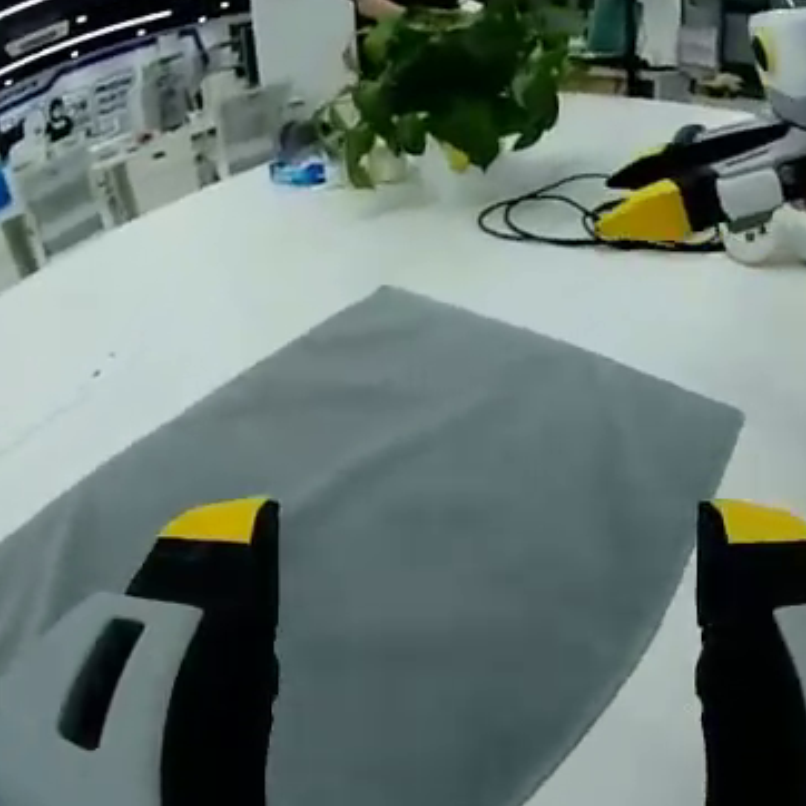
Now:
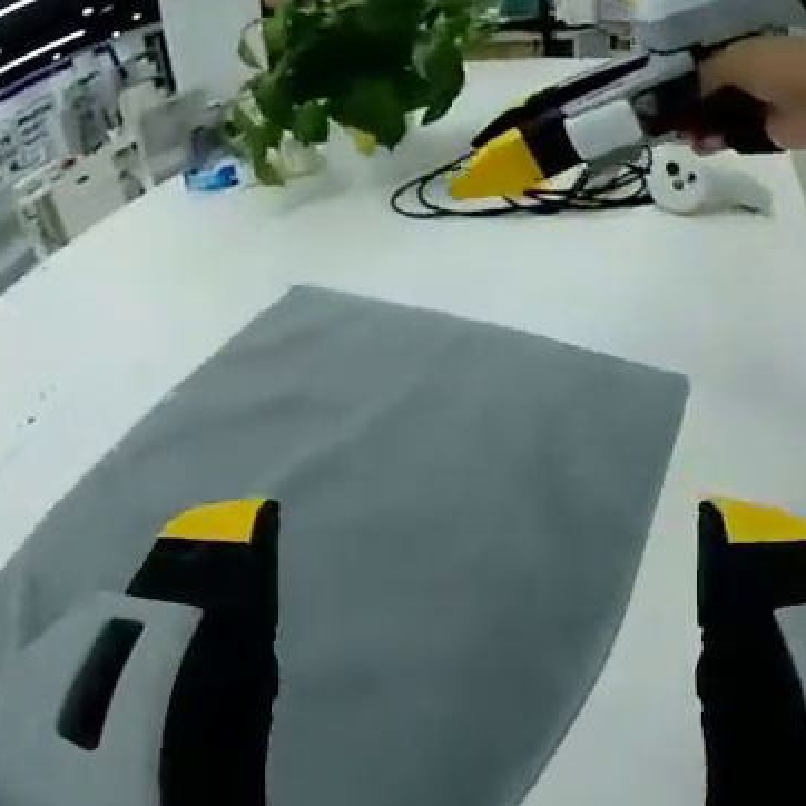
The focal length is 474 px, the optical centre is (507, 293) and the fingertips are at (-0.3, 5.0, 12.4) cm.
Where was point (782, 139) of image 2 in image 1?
out of view
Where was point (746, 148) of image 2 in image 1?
out of view
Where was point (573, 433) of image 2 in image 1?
[632, 452]
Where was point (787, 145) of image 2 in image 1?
out of view
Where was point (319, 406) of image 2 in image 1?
[399, 400]
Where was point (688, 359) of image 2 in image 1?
[744, 395]
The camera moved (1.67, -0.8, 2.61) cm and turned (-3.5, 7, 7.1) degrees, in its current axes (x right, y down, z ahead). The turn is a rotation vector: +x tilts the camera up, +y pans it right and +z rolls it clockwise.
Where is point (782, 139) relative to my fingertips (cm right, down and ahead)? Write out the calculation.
Same point in image 1: out of view, so can't triangulate
Estimated depth ~ 20.3 cm
Right of the camera ~ 14.1 cm
Down from the camera ~ -7.9 cm
From the fingertips = (right, down, depth) - fingertips = (14.1, -7.9, 20.3) - (-0.3, 5.0, 12.4) = (14.4, -12.9, 7.9) cm
Between the fingers? no
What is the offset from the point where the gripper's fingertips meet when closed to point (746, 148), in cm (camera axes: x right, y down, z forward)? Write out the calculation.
Same point in image 1: out of view, so can't triangulate
Estimated depth ~ 22.7 cm
Right of the camera ~ 13.2 cm
Down from the camera ~ -8.0 cm
From the fingertips = (right, down, depth) - fingertips = (13.2, -8.0, 22.7) - (-0.3, 5.0, 12.4) = (13.5, -13.0, 10.3) cm
Between the fingers? no
